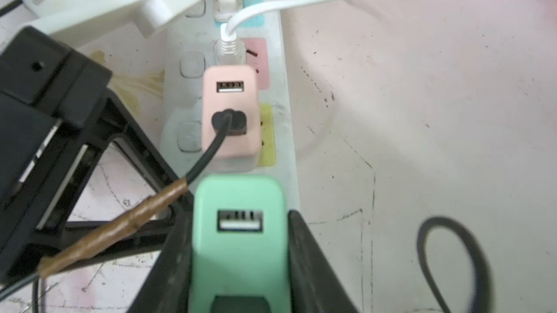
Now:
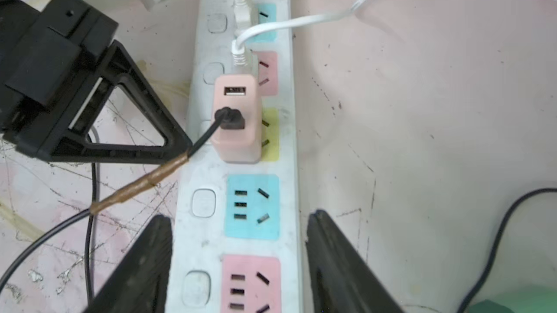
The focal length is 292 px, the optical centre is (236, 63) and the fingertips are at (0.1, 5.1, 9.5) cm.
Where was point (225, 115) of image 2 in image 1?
[230, 121]
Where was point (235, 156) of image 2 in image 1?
[233, 166]
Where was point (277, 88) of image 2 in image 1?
[268, 80]
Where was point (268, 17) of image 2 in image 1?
out of view
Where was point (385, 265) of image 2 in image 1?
[391, 269]
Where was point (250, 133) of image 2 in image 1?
[255, 139]
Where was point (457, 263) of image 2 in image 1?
[461, 258]
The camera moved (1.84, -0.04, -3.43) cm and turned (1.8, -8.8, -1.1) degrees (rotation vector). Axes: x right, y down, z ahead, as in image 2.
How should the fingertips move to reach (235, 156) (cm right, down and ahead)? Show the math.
In image 1: (233, 166)
Lens distortion: small
Corrected for the turn = (233, 166) rotated by (-1.8, 8.8, 1.1) degrees = (276, 178)
Disparity in x = 276 - 235 = 41 px
Pixels from centre = 276 - 236 = 40 px
Depth = (focal length · move right - pixels from centre · move ahead) / disparity = (292 · 1.84 - 40 · (-3.43)) / 41 = (537.28 - (-137.2)) / 41 = 674.48 / 41 = 16.5 cm
Right of the camera ≈ 0.0 cm
Down from the camera ≈ 4.9 cm
From the fingertips = (right, down, depth) - fingertips = (0.0, 4.9, 16.5) - (0.1, 5.1, 9.5) = (-0.1, -0.2, 7.0) cm
Between the fingers? no
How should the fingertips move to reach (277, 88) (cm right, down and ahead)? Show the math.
In image 1: (268, 80)
Lens distortion: small
Corrected for the turn = (268, 80) rotated by (-1.8, 8.8, 1.1) degrees = (314, 91)
Disparity in x = 314 - 277 = 37 px
Pixels from centre = 314 - 236 = 78 px
Depth = (focal length · move right - pixels from centre · move ahead) / disparity = (292 · 1.84 - 78 · (-3.43)) / 37 = (537.28 - (-267.54)) / 37 = 804.82 / 37 = 21.8 cm
Right of the camera ≈ 3.1 cm
Down from the camera ≈ 1.7 cm
From the fingertips = (right, down, depth) - fingertips = (3.1, 1.7, 21.8) - (0.1, 5.1, 9.5) = (3.0, -3.4, 12.3) cm
Between the fingers? no
